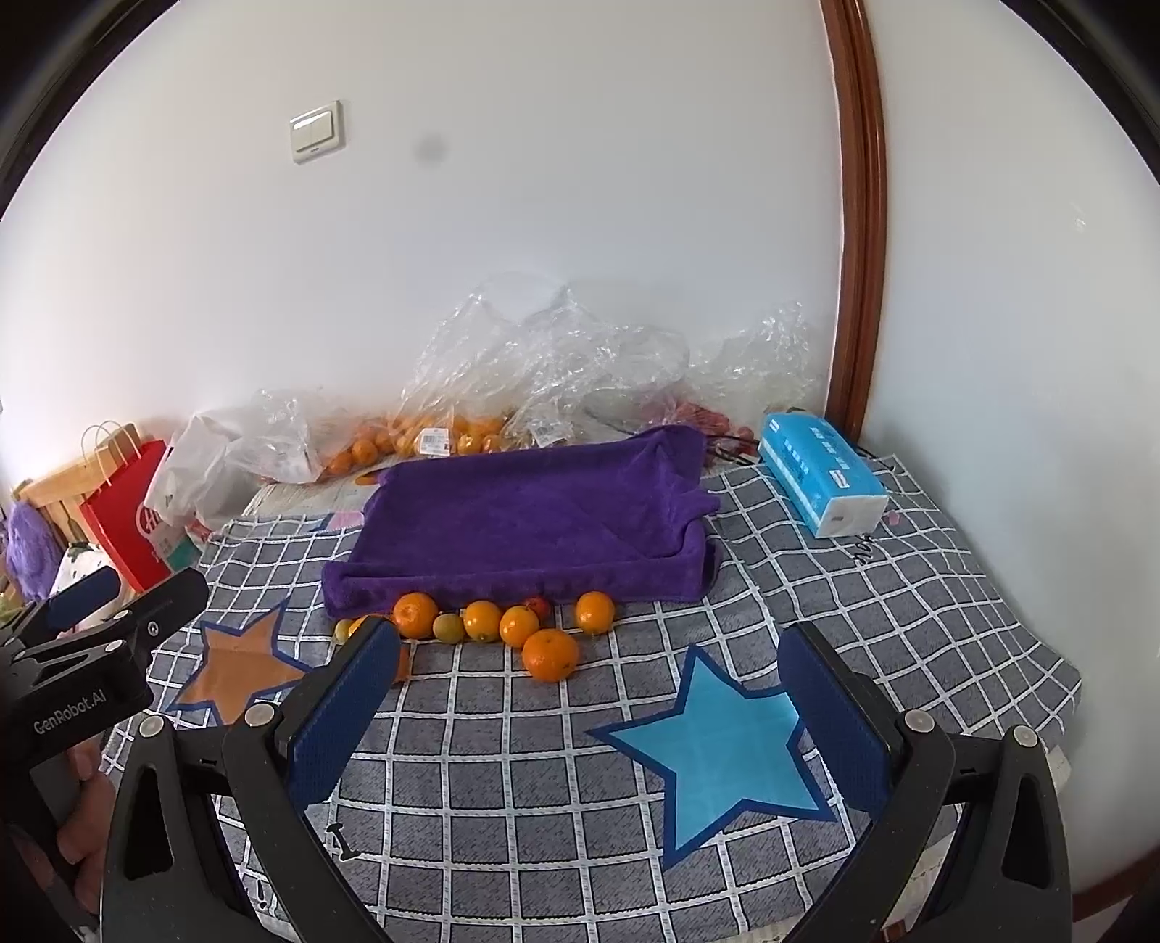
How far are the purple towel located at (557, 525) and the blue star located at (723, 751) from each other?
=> About 27 cm
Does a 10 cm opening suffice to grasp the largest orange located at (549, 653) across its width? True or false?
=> True
